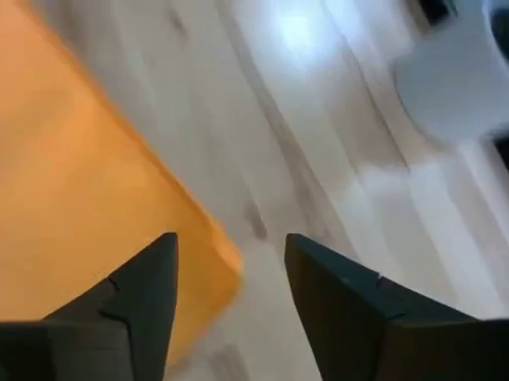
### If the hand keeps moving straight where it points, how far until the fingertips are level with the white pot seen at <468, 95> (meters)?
Roughly 0.165m.

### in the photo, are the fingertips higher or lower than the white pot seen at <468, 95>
The fingertips are lower in the photo.

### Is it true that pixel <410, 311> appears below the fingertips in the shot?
Yes.

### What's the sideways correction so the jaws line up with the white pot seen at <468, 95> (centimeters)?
Around 18.0cm to the right.

